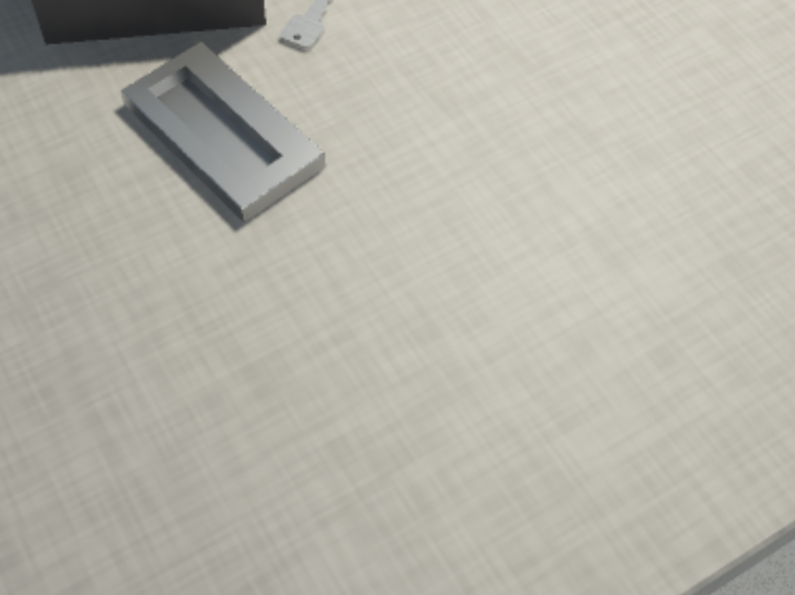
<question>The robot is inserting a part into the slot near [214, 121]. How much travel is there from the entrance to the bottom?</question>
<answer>approx. 0.9 cm</answer>
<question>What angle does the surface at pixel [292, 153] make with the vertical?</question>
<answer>approx. 89°</answer>
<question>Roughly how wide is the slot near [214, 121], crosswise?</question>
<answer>approx. 2.3 cm</answer>
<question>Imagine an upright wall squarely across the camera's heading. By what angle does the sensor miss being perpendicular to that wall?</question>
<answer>approx. 32°</answer>
